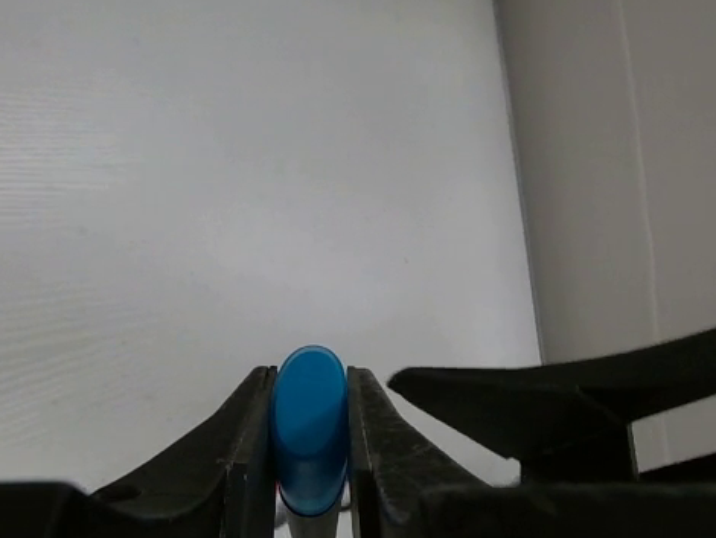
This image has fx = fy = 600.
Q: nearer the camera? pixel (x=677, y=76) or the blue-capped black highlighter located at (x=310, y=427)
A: The blue-capped black highlighter located at (x=310, y=427)
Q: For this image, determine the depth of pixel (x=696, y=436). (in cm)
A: 81.4 centimeters
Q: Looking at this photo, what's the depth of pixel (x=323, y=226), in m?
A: 0.495 meters
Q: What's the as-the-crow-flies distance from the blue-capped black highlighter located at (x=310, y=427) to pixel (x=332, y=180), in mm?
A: 417 millimeters
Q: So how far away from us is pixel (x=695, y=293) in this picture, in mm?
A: 790 millimeters
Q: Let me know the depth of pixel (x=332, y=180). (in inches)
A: 20.1 inches
